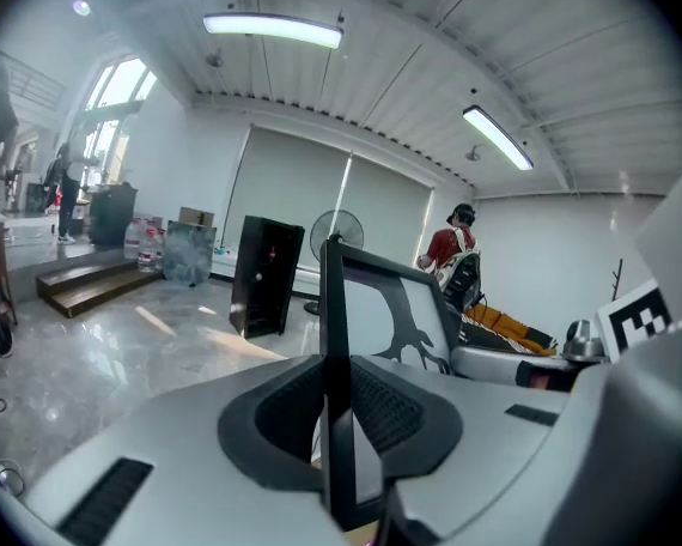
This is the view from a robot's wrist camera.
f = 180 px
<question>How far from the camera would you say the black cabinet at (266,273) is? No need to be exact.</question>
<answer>1.5 m</answer>
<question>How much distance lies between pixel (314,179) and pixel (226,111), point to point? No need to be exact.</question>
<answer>1.9 m</answer>
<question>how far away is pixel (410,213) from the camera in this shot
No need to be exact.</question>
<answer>3.2 m</answer>
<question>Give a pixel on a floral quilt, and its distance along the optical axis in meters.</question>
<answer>not in the image</answer>
